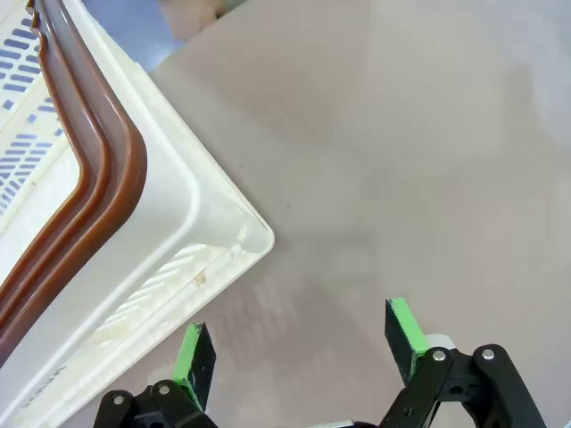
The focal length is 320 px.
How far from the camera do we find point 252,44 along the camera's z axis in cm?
29.9

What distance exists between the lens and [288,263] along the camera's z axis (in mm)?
263

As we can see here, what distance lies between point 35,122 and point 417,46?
0.394 m

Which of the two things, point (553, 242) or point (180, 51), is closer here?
point (553, 242)

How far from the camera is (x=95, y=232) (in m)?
0.068

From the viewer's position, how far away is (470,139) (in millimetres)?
257

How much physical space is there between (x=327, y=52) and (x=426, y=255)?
0.690 feet

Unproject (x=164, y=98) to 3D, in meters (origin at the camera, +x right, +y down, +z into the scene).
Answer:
(-0.122, -0.121, 0.294)

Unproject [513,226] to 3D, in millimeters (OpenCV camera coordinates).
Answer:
(204, 6, 241)

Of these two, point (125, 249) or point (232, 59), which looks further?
point (232, 59)

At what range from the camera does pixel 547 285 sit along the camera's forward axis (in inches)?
8.97

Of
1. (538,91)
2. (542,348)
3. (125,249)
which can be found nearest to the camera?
(125,249)

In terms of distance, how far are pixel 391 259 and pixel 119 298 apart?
8.16 inches

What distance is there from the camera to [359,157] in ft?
0.878

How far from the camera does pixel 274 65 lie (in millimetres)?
291

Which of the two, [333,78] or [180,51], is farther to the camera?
[180,51]

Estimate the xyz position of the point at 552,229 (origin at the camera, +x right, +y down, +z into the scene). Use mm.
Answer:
(254, 10, 234)

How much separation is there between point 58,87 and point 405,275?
255mm

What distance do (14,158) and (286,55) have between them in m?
0.309

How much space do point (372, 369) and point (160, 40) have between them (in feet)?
1.333

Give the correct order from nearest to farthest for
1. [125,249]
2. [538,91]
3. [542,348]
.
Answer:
[125,249] < [542,348] < [538,91]

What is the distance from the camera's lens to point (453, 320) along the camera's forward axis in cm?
23.8

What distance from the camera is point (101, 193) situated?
0.067 metres
